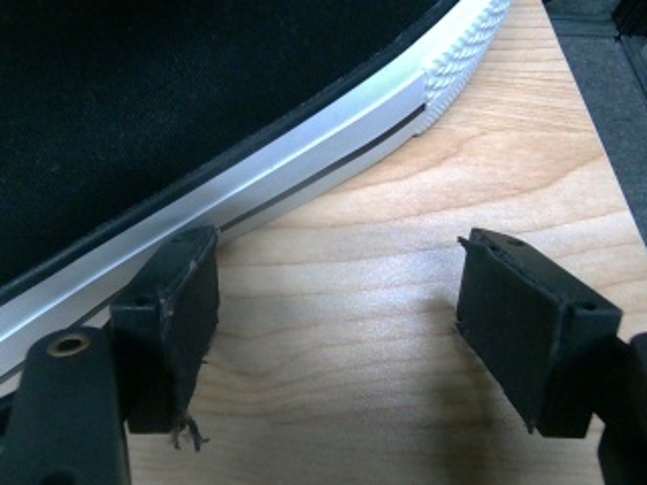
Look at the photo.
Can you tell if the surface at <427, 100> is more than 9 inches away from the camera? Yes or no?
no

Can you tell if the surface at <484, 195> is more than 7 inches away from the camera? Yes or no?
no

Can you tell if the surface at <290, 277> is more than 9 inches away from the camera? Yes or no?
no

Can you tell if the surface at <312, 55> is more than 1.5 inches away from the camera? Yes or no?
yes

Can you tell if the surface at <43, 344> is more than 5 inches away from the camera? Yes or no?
no

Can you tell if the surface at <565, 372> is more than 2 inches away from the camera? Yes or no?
yes

